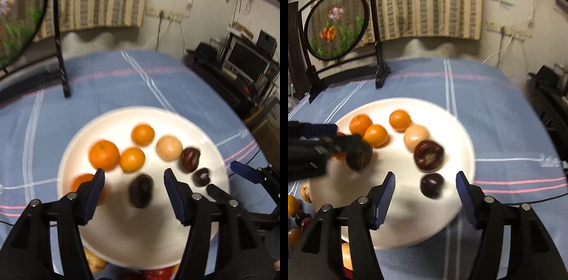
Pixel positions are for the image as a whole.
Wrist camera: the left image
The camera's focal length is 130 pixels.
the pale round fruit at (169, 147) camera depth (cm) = 19.8
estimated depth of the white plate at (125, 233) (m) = 0.141
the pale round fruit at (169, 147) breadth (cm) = 4.2
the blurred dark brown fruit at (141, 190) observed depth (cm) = 14.2
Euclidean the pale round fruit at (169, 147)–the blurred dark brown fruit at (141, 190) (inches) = 3.3
